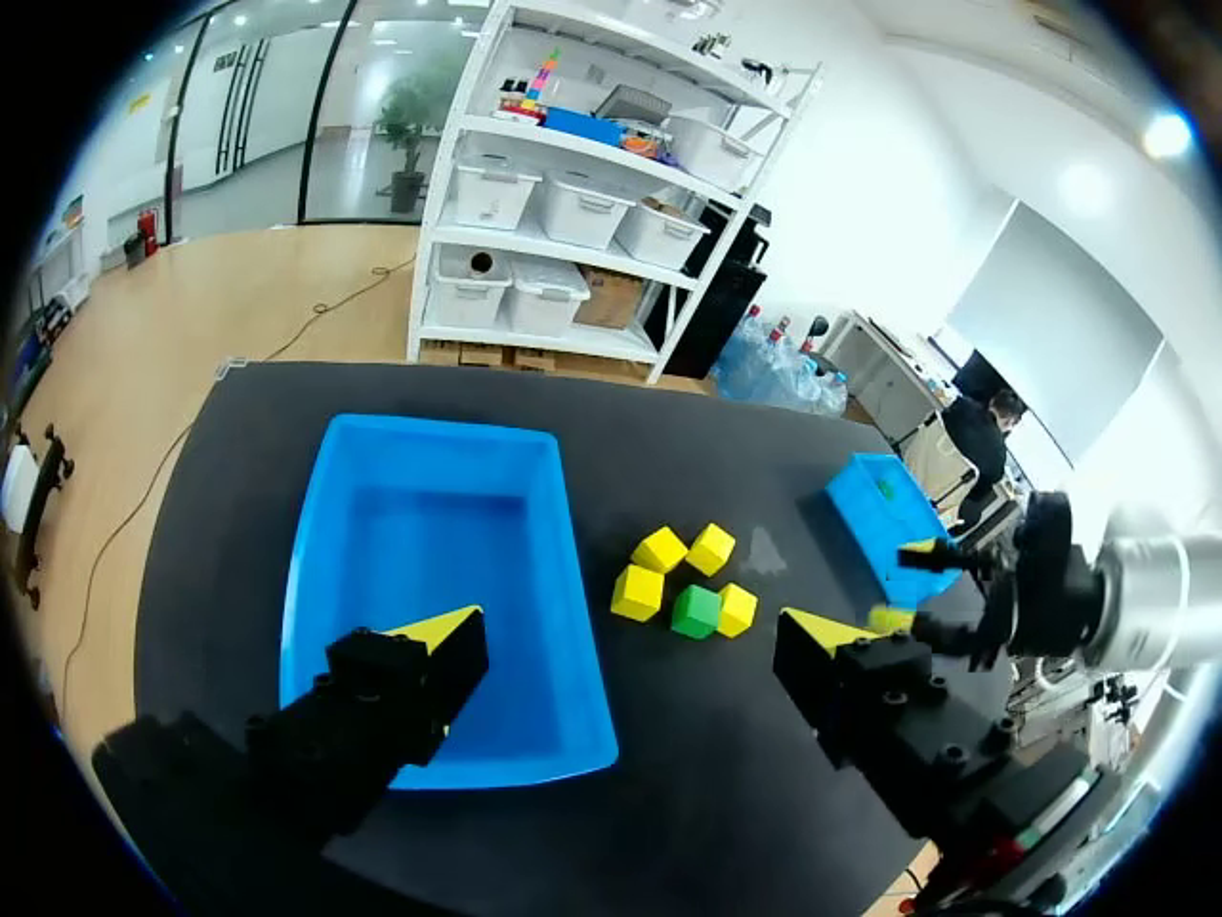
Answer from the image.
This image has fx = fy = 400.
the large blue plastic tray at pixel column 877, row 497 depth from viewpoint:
463 millimeters.
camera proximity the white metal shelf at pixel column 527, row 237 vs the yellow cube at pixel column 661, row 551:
The yellow cube.
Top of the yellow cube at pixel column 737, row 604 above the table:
30 millimeters.
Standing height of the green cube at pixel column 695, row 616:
29 millimeters.
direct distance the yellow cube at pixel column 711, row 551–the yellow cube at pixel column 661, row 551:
51 millimeters.
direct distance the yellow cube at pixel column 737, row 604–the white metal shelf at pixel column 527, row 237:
1343 millimeters.
